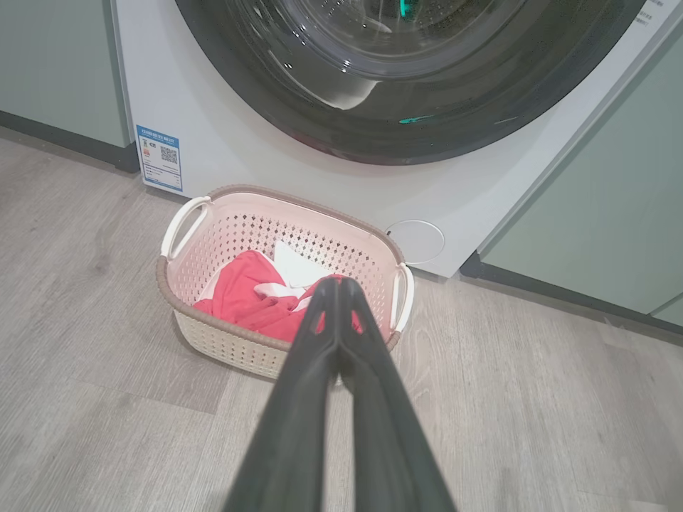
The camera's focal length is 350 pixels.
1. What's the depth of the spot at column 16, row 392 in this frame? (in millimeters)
It's 411 mm away.
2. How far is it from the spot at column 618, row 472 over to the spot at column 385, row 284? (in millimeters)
Roughly 525 mm in a straight line.
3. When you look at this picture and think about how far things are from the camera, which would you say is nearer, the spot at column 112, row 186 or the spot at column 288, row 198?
I'd say the spot at column 288, row 198.
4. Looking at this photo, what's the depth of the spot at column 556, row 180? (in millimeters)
It's about 526 mm away.
